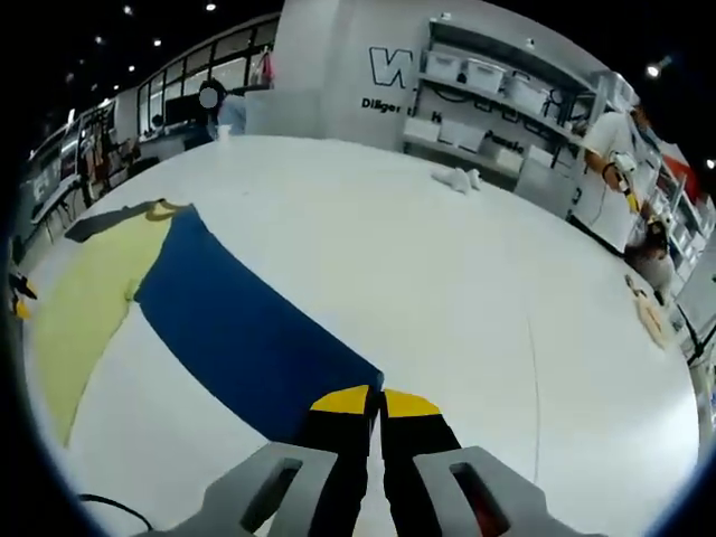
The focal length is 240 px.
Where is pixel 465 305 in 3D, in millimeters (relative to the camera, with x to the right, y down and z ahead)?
(108, 30, 257)

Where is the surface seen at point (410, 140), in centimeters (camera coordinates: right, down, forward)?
(30.4, -110.6, 163.9)

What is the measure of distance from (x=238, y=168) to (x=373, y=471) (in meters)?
0.652

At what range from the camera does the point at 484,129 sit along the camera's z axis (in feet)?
5.869

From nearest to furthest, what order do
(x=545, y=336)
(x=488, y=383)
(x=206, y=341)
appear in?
(x=206, y=341), (x=488, y=383), (x=545, y=336)

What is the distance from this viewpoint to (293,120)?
3.362ft

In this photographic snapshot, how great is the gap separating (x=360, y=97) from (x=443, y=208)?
7.520 feet

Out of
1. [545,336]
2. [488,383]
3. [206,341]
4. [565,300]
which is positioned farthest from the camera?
[565,300]

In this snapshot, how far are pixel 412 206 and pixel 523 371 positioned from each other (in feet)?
1.120

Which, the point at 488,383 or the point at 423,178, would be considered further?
the point at 423,178

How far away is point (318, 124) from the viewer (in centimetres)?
111.2

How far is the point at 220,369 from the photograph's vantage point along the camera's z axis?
0.150 metres

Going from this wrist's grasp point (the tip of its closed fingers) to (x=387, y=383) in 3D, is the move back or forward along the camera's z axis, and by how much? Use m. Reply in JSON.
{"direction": "forward", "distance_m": 0.051}

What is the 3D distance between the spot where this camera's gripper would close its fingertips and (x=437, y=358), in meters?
0.090

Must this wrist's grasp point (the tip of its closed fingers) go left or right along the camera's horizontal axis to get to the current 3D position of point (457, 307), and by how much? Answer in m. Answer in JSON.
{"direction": "right", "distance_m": 0.084}

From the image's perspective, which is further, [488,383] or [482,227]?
[482,227]

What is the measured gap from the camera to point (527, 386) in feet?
0.606

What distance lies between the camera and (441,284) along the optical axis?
27.7 centimetres

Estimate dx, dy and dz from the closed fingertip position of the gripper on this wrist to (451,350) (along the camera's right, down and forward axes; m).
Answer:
(0.064, 0.012, 0.082)

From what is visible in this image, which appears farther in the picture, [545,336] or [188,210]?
[188,210]

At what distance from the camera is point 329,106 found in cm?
203.8

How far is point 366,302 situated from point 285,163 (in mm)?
487

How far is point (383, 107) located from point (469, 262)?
2.378m

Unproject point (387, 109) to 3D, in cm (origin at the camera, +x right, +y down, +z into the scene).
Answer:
(16.2, -173.5, 196.0)

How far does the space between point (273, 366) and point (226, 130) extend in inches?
41.37

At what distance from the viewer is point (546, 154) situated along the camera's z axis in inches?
52.69

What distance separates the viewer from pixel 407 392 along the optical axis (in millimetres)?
174
